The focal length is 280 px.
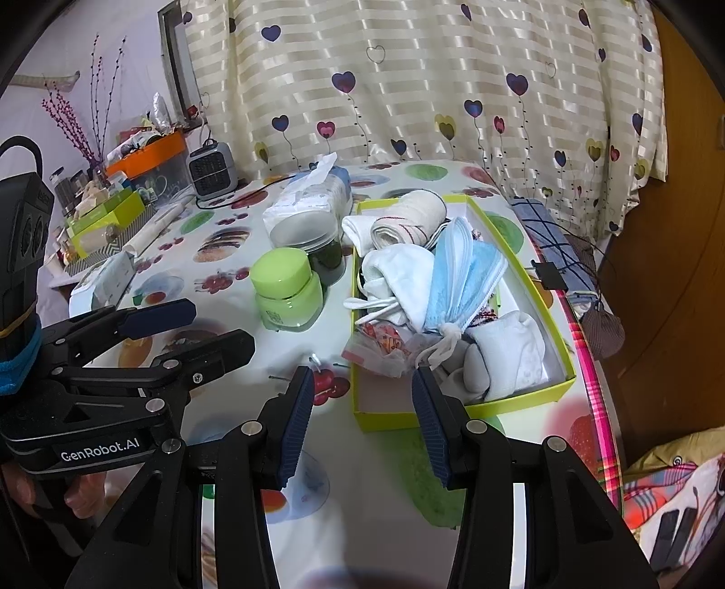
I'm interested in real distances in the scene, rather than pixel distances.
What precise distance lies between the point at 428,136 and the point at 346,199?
0.443 metres

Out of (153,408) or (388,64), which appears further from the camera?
(388,64)

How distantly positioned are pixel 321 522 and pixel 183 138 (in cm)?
104.8

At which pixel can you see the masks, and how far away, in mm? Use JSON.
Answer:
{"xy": [462, 281], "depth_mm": 172}

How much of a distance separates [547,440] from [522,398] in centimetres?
9.1

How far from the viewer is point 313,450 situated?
171 mm

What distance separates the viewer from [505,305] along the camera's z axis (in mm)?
235

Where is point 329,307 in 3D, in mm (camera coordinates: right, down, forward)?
(-29, 4, 266)

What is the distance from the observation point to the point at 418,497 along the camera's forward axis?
138 mm

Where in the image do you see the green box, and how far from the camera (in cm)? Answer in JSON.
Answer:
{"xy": [525, 398], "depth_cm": 14.6}

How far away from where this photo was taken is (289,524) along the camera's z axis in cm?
13.2

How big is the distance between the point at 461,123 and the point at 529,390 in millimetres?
676

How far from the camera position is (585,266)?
0.534m

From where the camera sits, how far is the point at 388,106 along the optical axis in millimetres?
573

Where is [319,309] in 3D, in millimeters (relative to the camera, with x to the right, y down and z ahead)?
(-38, 5, 256)

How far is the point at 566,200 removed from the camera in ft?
2.110

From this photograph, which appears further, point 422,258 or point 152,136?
point 152,136

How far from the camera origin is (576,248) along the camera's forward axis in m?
0.585

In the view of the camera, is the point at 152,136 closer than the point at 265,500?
No
